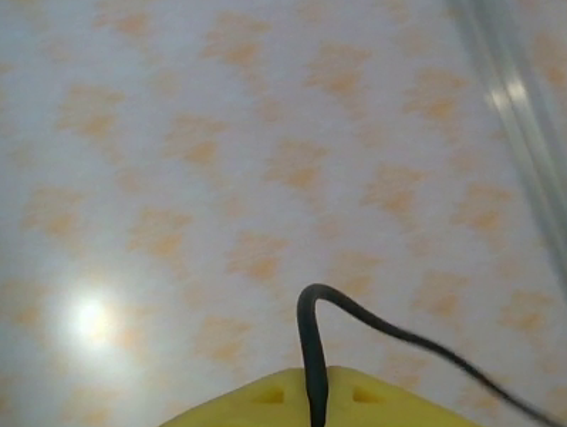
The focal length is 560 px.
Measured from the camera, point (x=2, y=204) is 50.9 cm away.
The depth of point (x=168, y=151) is 50.5 cm.
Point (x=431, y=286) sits 54.9 cm from the camera.
